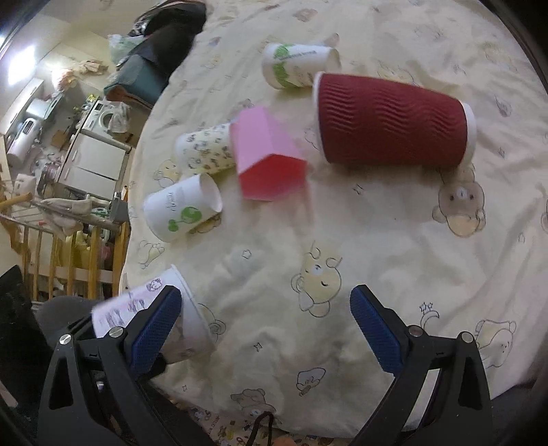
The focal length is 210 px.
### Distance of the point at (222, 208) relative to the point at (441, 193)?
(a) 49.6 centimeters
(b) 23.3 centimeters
b

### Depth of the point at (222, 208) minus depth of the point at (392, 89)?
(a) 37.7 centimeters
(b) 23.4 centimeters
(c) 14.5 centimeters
c

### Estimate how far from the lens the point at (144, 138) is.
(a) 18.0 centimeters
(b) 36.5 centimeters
b

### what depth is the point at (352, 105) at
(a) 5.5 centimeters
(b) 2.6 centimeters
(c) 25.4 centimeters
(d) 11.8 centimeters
d

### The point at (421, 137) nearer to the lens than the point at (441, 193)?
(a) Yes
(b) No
a

